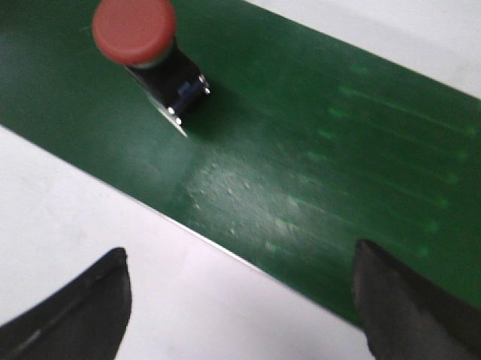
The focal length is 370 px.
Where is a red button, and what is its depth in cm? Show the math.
Position in the image: (134, 30)
Opposite edges: (92, 32), (174, 32)
Apparent size = 174 - 92 = 82 px
True size ≈ 3.6 cm
Depth = focal length × true size / apparent size = 370 × 3.6 / 82 = 16.2 cm
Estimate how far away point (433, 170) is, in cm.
21.6
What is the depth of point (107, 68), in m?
0.249
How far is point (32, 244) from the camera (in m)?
0.297
